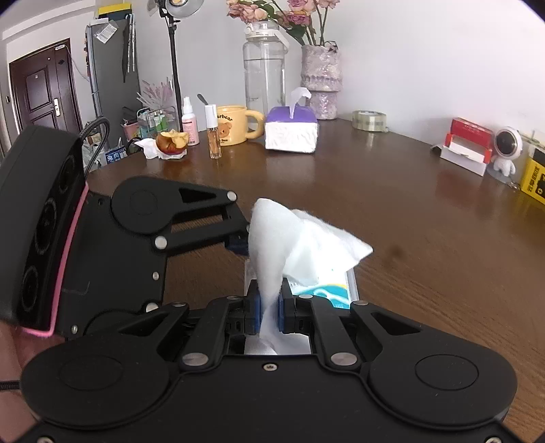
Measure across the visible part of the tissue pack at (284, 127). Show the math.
Physical size ≈ 10.3 cm
Edge pixels: (265, 126), (318, 130)
Apparent size = sqrt((318 - 265)^2 + (130 - 126)^2) = 53 px
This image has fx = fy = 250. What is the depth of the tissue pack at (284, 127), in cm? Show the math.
Distance from the camera = focal length * physical size / apparent size = 250 * 10.3 / 53 = 48.6 cm
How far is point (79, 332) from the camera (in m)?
0.091
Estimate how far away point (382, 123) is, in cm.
64.3
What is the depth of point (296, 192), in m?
0.368
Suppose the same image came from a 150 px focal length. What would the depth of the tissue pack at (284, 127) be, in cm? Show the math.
Distance from the camera = focal length * physical size / apparent size = 150 * 10.3 / 53 = 29.2 cm
